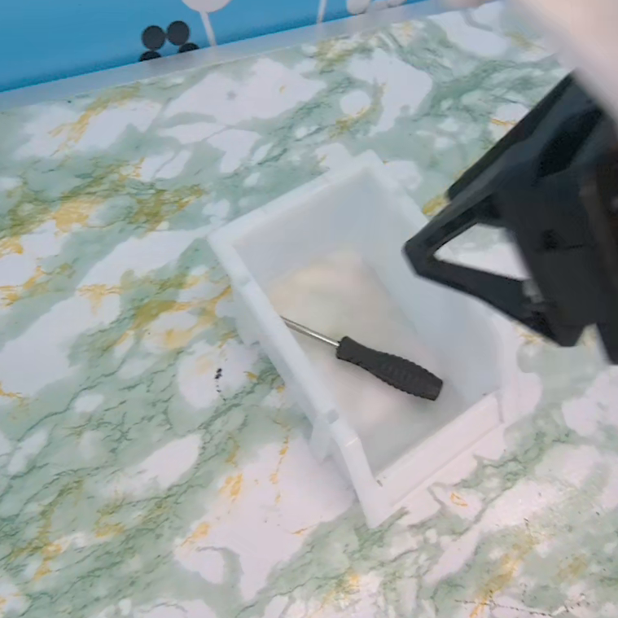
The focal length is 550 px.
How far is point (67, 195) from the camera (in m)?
0.407
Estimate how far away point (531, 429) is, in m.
0.381
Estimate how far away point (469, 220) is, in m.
0.200
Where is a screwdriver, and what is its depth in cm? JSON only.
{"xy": [389, 368], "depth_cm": 36.8}
